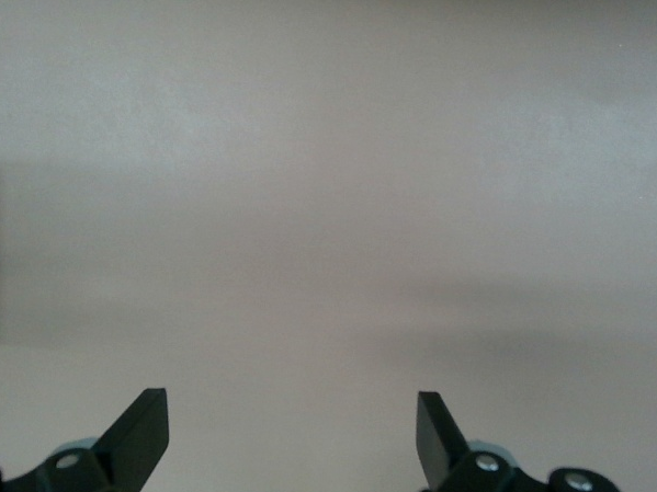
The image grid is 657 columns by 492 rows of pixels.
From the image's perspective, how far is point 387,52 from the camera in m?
0.526

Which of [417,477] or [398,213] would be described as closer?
[398,213]

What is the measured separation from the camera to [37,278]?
569 mm

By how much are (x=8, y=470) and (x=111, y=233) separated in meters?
0.389

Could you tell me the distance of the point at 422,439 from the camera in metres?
0.138

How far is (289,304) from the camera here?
571 millimetres

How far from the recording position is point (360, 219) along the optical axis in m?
0.555

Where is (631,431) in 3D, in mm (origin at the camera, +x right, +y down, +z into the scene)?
(424, 260, 592)

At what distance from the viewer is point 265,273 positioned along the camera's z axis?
1.855 ft

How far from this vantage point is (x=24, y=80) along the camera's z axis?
0.534m

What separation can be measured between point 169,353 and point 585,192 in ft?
1.950

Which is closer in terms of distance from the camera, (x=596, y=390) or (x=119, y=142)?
(x=119, y=142)

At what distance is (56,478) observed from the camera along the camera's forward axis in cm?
10.0

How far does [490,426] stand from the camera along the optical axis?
23.33 inches

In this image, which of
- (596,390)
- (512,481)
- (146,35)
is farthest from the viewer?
(596,390)

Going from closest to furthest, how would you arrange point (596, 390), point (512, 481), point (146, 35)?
point (512, 481), point (146, 35), point (596, 390)

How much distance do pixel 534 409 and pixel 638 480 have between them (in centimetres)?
18.7

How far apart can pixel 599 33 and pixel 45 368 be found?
853mm

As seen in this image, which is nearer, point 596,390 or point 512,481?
point 512,481

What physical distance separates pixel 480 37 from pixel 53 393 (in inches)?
29.41

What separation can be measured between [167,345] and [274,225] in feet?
0.739

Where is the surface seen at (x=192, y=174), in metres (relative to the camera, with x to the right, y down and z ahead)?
(-0.176, -0.092, 0.548)

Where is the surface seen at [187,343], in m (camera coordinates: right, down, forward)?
(-0.194, 0.134, 0.580)
